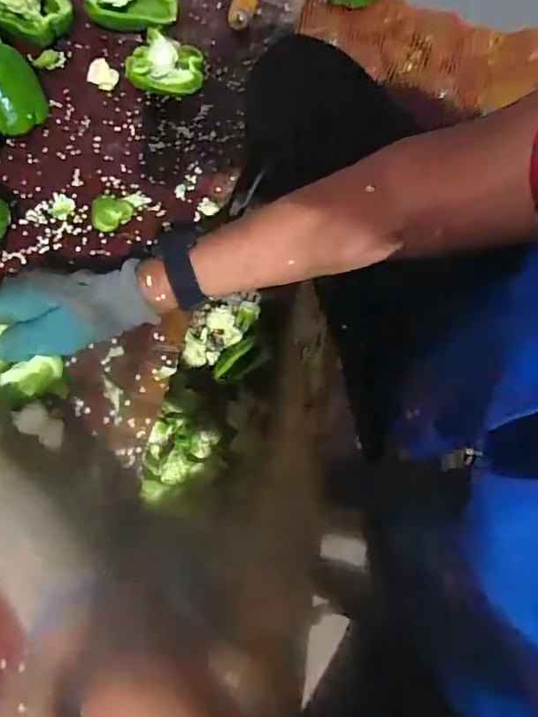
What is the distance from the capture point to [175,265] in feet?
1.563

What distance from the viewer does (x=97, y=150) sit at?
1.615 ft

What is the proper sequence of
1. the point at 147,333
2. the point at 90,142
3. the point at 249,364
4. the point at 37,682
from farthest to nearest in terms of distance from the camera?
the point at 249,364
the point at 90,142
the point at 147,333
the point at 37,682

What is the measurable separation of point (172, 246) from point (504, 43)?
0.606m

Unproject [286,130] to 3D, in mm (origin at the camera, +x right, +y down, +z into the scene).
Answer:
(17, -260, 563)

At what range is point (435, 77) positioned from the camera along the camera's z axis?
2.546 feet

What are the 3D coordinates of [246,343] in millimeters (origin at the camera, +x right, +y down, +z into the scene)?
(-41, -27, 784)

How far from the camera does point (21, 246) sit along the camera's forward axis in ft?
1.448

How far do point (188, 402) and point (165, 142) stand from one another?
37.8 centimetres

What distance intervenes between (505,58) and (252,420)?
2.098ft

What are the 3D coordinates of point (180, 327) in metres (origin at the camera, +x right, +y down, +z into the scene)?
(-0.081, -0.029, 0.445)

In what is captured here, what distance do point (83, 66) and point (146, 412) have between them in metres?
0.412

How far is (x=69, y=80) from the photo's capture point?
51.4 centimetres

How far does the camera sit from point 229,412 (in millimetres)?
768

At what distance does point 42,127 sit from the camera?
0.480 metres

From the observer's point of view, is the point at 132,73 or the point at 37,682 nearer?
the point at 37,682

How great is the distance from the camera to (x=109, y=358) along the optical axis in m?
0.427

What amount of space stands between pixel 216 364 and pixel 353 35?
0.544 metres

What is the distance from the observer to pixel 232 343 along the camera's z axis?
2.603ft

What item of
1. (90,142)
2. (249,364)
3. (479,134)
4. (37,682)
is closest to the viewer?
(479,134)

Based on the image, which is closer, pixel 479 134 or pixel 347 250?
pixel 479 134

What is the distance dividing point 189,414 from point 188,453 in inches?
2.19

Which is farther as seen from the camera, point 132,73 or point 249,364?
point 249,364
